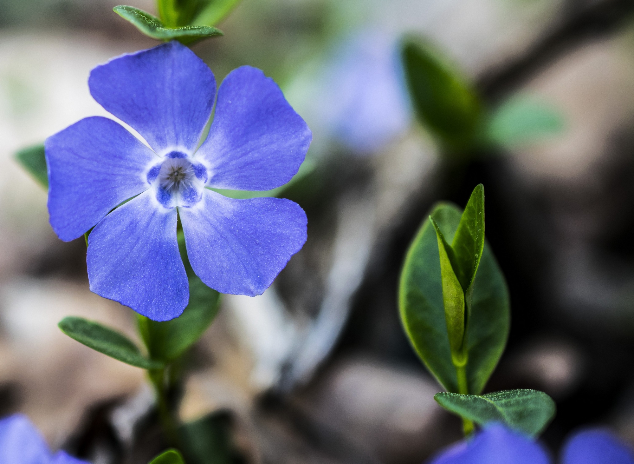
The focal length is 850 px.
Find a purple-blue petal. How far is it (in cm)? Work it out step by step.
Position in the image: (139, 259)
Endpoints: (123, 205), (158, 319)
Apparent span = √((158 - 123)² + (319 - 205)²) = 119 px
Physical span ≈ 1.2 cm
Distance = focal length · physical span / apparent span = 850 · 1.2 / 119 = 8.6 cm
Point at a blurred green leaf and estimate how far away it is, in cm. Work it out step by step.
Position in the image: (433, 309)
Endpoints: (433, 208), (476, 393)
Apparent span = √((476 - 433)² + (393 - 208)²) = 190 px
Physical span ≈ 2.2 cm
Distance = focal length · physical span / apparent span = 850 · 2.2 / 190 = 9.8 cm
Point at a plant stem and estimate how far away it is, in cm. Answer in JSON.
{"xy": [163, 406], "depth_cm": 10.5}
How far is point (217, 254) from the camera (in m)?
0.091
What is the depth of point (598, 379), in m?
0.138
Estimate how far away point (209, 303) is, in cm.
10.1
